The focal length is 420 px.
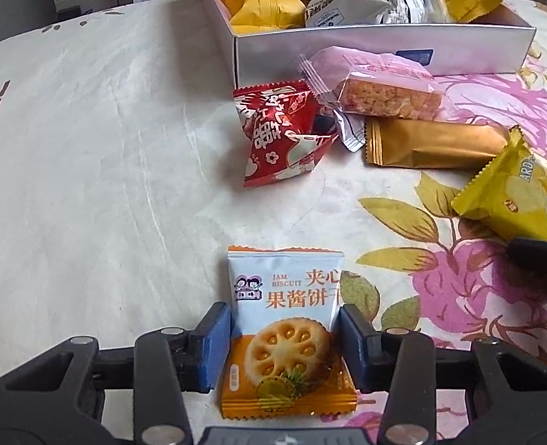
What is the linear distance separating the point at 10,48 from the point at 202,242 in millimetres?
311

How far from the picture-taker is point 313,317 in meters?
0.15

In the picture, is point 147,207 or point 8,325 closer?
point 8,325

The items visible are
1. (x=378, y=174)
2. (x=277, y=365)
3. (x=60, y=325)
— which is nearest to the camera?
(x=277, y=365)

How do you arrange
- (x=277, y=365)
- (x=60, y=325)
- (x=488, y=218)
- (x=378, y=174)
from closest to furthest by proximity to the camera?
(x=277, y=365)
(x=60, y=325)
(x=488, y=218)
(x=378, y=174)

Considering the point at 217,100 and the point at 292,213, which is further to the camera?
the point at 217,100

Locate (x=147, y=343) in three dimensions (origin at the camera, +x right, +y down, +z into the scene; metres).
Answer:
(-0.031, 0.029, 0.095)

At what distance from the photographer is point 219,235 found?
0.634 ft

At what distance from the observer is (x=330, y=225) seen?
19.9 centimetres

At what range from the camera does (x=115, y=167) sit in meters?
0.22

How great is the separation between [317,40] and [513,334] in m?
0.20

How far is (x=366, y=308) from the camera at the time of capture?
0.17 m

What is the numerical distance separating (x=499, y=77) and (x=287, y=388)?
0.983ft

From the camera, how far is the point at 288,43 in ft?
0.76

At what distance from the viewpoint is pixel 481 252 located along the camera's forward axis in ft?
0.62

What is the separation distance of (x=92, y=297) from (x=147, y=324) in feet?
0.10

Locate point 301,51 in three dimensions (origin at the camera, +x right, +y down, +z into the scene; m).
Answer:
(0.016, -0.104, 0.238)

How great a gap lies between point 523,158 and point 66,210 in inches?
9.55

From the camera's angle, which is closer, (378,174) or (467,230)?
(467,230)

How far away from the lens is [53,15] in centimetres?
88.9

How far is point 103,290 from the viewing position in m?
0.17

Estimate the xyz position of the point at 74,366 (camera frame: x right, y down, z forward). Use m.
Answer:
(-0.044, 0.031, 0.079)

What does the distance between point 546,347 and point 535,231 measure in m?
0.06
